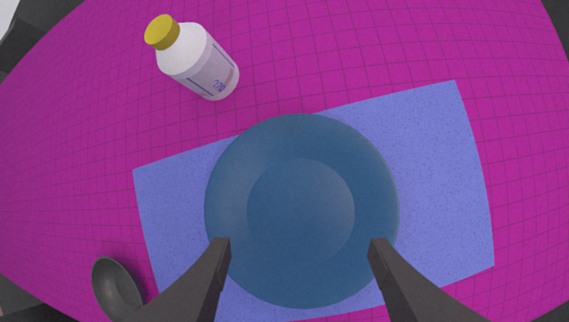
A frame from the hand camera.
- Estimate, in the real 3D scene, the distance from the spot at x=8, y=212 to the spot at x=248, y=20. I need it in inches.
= 33.0
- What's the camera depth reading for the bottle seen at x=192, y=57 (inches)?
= 8.0
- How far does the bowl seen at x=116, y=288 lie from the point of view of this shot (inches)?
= 11.9
